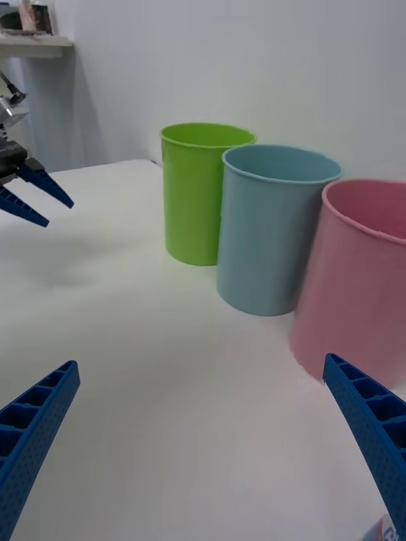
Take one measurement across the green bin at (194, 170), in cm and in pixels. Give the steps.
True size ≈ 26.0 cm
Edge pixels: (170, 254), (212, 123)
Size in the image = √((212 − 170)² + (254 − 123)²) = 138 px
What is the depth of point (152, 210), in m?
0.807
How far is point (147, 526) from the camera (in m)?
0.291
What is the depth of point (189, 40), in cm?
79.2
